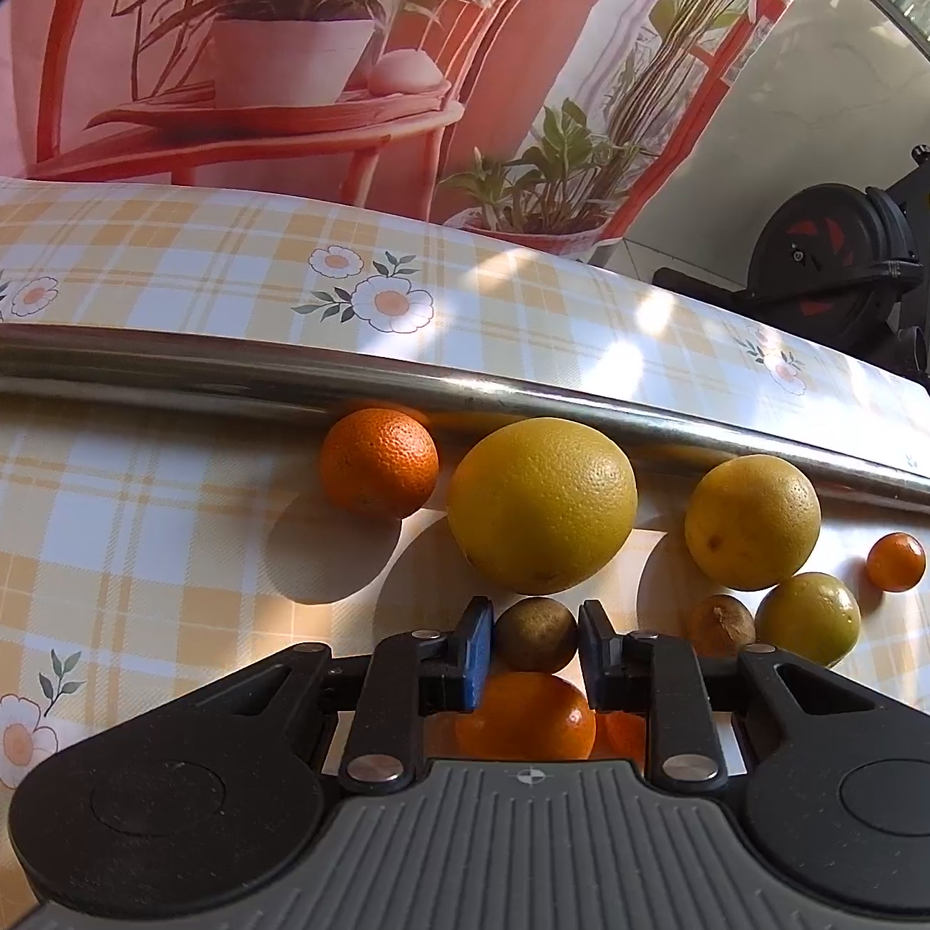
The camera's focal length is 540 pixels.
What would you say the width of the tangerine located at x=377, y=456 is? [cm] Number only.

3.6

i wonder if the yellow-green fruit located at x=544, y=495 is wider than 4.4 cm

Yes.

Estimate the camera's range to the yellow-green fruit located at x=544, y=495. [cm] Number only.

14.8

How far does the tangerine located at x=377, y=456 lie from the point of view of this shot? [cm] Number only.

15.0

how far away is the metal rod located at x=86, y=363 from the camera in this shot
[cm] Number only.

13.1

